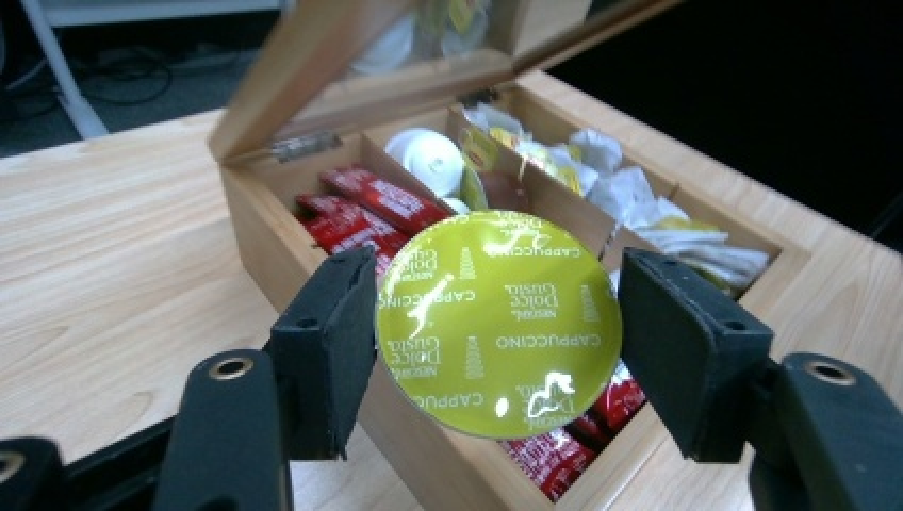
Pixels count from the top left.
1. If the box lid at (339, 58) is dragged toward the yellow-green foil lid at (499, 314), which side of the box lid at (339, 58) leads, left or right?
right
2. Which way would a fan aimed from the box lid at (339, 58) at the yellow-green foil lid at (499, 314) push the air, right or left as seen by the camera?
right
